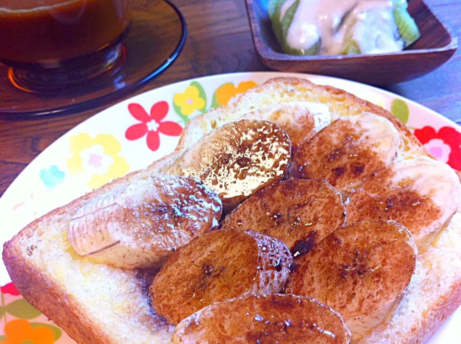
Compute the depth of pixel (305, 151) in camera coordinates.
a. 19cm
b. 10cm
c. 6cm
a
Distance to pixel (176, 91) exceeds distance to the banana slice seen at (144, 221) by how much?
6cm
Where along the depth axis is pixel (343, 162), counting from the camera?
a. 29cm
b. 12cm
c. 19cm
c
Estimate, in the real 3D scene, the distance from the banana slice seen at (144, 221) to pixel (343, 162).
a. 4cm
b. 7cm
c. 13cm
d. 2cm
b
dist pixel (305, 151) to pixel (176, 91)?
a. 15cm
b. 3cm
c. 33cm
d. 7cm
d
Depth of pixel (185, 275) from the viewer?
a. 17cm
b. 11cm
a
